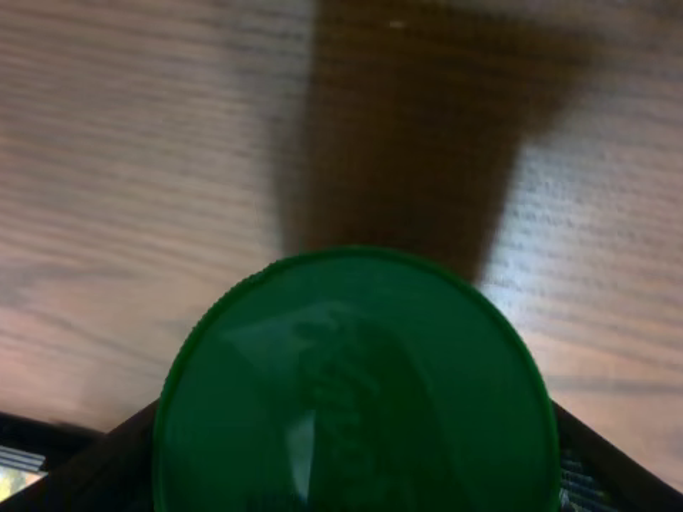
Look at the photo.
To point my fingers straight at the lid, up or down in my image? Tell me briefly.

Up.

